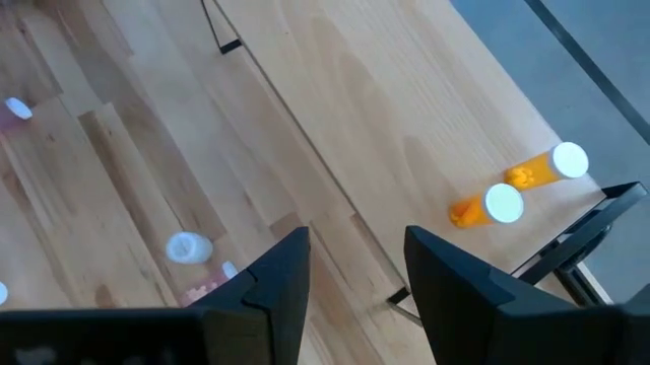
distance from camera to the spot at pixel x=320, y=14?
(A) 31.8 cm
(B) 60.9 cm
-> (A) 31.8 cm
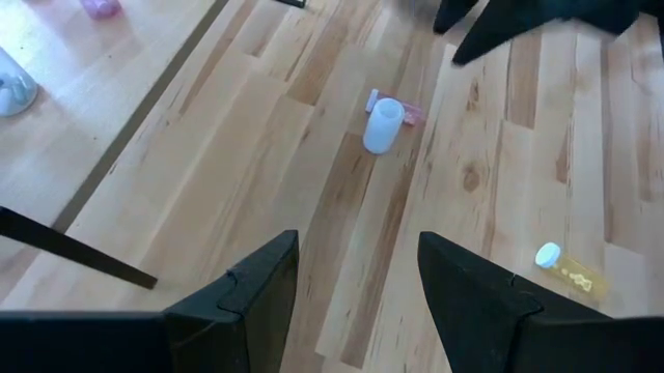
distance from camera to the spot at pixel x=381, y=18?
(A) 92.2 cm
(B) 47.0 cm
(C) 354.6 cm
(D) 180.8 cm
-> (B) 47.0 cm
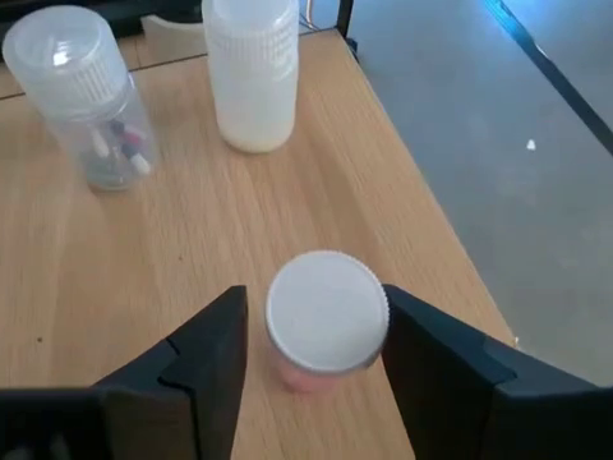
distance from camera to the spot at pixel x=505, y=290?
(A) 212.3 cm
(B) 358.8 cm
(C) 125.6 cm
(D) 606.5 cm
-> (C) 125.6 cm
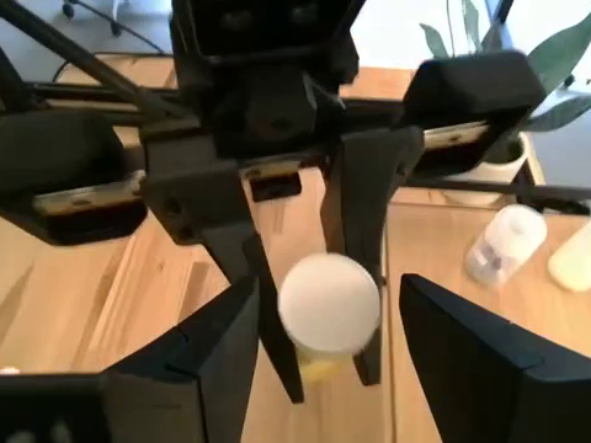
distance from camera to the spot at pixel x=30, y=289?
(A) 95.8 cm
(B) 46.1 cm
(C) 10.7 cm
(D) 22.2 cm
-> (B) 46.1 cm
